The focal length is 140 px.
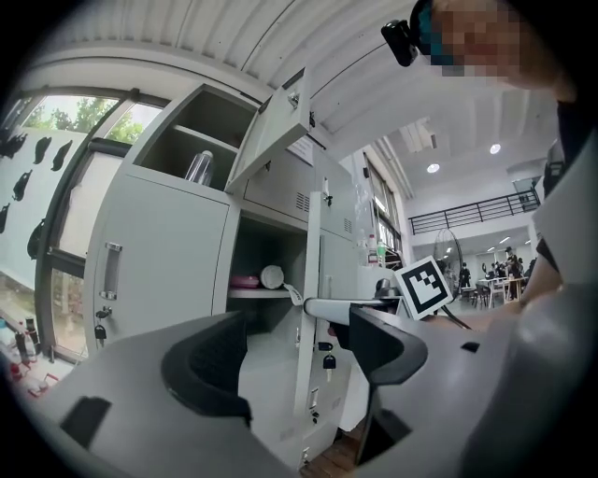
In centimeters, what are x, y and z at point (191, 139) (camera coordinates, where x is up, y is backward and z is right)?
(32.6, -33.1, -34.7)

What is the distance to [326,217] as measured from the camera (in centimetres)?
56.8

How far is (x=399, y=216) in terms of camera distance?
16.324 ft

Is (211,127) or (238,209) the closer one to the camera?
(238,209)

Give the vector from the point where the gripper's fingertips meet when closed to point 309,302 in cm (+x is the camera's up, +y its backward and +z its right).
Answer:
(-2.6, -6.4, 0.6)

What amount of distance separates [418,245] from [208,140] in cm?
694.3

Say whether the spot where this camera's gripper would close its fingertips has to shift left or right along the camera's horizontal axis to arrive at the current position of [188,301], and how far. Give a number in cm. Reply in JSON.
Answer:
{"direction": "left", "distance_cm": 23.6}

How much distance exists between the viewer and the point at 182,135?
31.0 cm

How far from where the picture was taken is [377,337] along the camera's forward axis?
72mm

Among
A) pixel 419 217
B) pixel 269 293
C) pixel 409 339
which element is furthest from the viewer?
pixel 419 217

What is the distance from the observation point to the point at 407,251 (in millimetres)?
4487

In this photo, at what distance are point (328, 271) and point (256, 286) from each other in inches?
10.54

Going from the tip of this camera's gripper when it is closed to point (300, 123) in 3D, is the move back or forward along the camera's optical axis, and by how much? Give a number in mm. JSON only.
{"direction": "forward", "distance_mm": 50}

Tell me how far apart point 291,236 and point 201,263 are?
0.369 metres

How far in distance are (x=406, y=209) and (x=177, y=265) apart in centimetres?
740.2

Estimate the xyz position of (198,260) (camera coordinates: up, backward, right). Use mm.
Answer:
(-44, -265, -214)

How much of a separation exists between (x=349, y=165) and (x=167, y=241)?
7.620 ft

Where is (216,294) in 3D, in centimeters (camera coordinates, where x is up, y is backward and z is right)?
(-11.9, -27.5, -18.2)

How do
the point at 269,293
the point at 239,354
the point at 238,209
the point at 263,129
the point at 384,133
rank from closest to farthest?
the point at 239,354 < the point at 263,129 < the point at 238,209 < the point at 269,293 < the point at 384,133

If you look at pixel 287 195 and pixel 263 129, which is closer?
pixel 263 129

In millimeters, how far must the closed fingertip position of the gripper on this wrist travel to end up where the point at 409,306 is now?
119

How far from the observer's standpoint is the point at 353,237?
0.690m

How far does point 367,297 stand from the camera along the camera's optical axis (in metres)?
0.641

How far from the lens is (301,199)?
0.493 m

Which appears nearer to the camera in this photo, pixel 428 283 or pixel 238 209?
pixel 428 283

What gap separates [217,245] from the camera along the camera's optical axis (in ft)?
0.970

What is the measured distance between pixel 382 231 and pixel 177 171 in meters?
3.882
